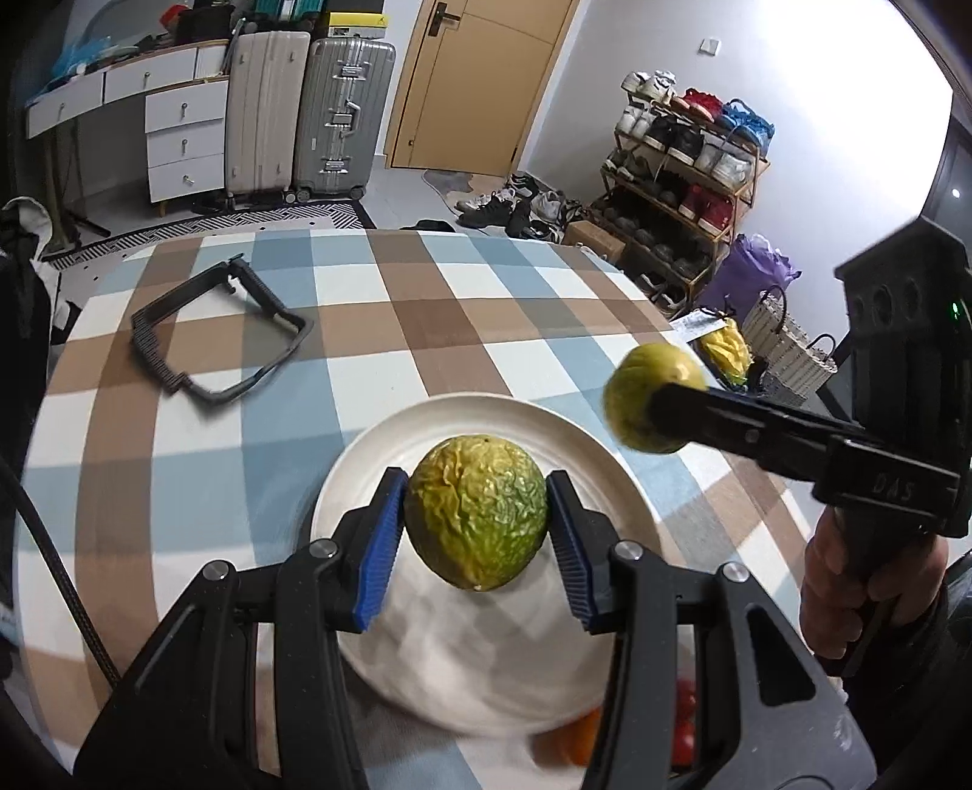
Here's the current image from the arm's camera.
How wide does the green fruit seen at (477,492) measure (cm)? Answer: Around 4.2 centimetres
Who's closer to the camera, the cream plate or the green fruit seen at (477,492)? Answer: The green fruit
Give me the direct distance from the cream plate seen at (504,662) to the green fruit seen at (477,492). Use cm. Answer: Around 15.8 centimetres
